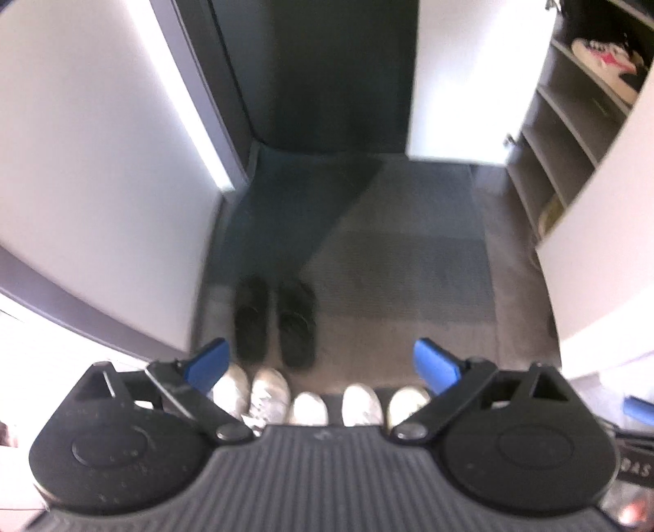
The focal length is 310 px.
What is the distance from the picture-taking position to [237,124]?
1.02 m

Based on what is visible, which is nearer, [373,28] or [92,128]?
[92,128]

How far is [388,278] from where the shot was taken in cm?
94.7

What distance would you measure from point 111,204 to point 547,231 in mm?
1168

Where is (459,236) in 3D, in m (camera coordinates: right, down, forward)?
(0.483, -0.133, 0.978)

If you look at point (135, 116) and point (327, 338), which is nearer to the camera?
point (135, 116)

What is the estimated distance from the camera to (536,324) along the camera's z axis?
81.2 centimetres

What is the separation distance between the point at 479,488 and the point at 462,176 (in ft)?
4.14

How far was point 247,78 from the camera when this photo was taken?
0.91 meters

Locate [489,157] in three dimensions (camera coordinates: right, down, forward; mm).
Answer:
(588, -410, 887)

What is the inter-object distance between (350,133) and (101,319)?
42.11 inches

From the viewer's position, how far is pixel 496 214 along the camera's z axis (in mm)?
1002

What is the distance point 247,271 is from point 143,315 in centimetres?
40.2

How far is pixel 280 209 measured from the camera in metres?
1.11

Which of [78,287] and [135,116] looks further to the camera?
[135,116]

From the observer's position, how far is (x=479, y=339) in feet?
2.70

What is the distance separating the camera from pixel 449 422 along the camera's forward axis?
0.209 feet

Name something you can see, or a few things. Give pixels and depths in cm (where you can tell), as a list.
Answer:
- grey ribbed doormat [393,262]: 96.8 cm
- open shoe shelves [572,123]
